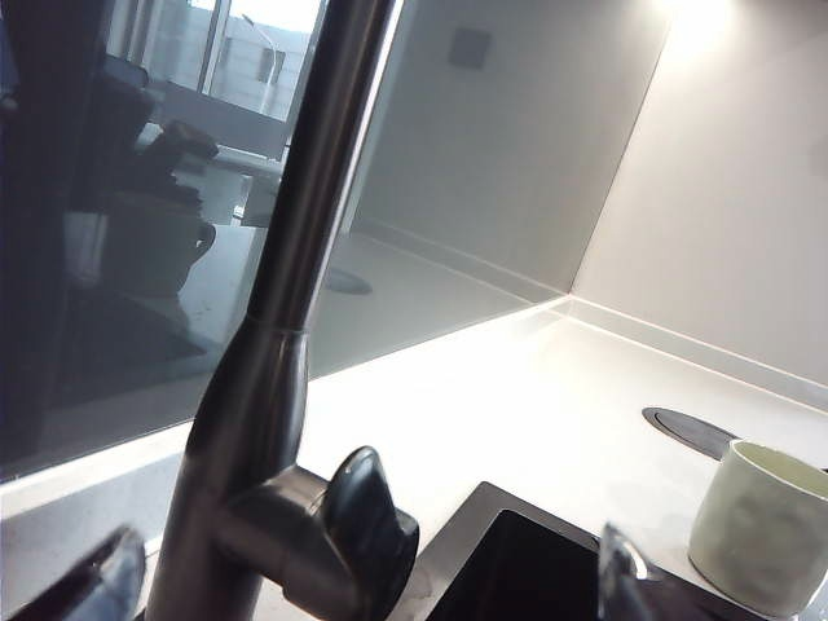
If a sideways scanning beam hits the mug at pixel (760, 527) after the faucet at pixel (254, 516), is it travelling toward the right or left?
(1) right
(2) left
1
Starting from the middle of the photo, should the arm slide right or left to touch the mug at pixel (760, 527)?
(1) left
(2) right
2
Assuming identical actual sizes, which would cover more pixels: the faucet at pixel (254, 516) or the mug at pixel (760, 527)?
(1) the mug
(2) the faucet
2
